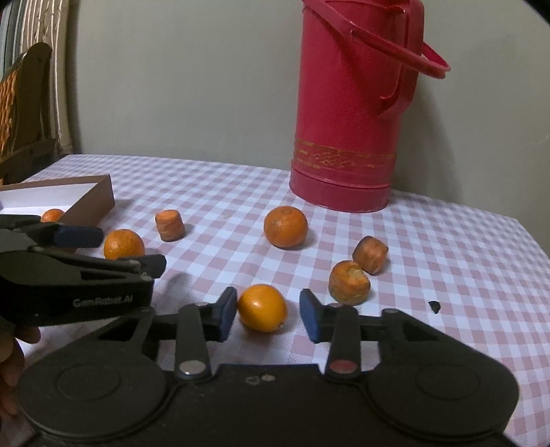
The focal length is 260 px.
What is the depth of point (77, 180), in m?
0.290
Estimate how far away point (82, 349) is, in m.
0.053
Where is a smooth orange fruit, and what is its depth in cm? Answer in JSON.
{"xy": [262, 306], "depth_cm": 14.7}
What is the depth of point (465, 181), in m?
0.371
